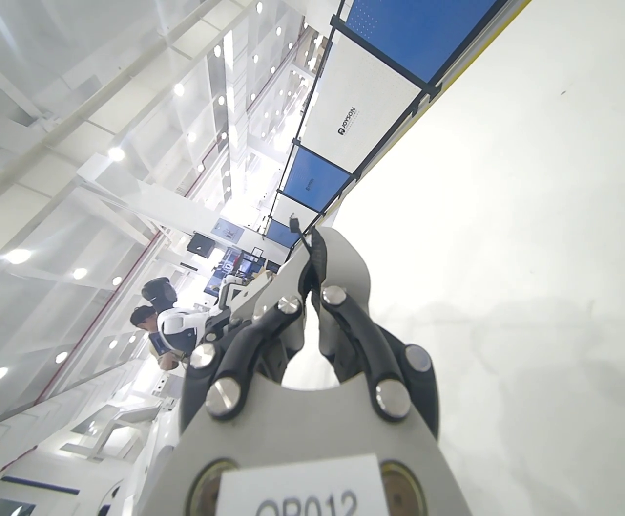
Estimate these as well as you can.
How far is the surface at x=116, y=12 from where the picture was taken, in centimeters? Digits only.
413.2

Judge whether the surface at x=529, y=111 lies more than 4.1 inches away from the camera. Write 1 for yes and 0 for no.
1

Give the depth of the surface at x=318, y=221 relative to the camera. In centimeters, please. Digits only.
428.6

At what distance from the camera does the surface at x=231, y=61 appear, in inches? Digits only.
239.3

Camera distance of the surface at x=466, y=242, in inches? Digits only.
7.9

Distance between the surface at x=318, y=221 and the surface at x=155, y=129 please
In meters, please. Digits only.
4.858

